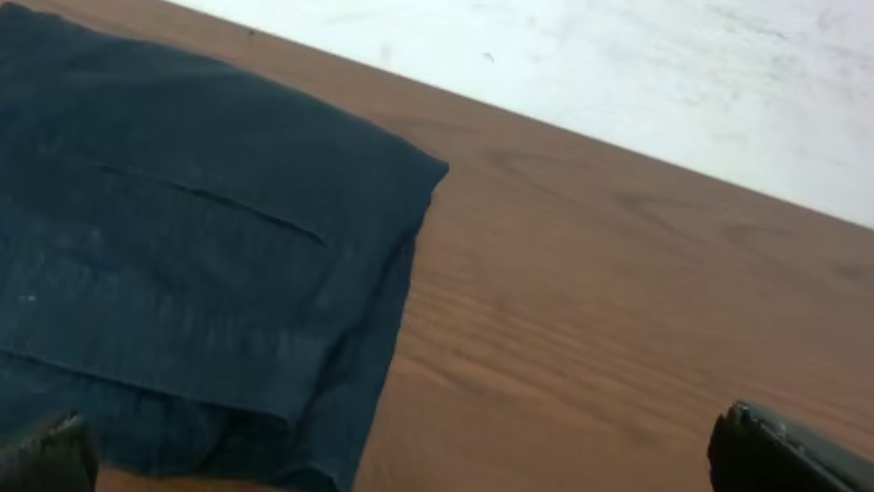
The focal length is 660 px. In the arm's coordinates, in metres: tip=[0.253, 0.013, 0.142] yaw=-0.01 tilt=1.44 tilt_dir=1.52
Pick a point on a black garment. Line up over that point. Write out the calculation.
Black garment: pixel (88, 227)
Going straight down, the gripper lands: below the image
Offset right in the image ≈ -0.103 m
Offset up in the image ≈ 0.159 m
Image right, in the arm's axes = (cos(yaw), sin(yaw)) = (cos(-0.01), sin(-0.01)) = (1.000, -0.010)
Image up, in the arm's axes = (-sin(yaw), cos(yaw)) = (0.010, 1.000)
Move = offset right × image right + offset up × image up = -0.103 × (1.000, -0.010) + 0.159 × (0.010, 1.000) = (-0.101, 0.160) m
Goal = tip + move = (0.253, 0.013) + (-0.101, 0.160) = (0.152, 0.173) m
Length of the move = √((-0.101)² + 0.160²) = 0.189 m
Lined up already (within 0.02 m)? 0.189 ≥ 0.02, so no
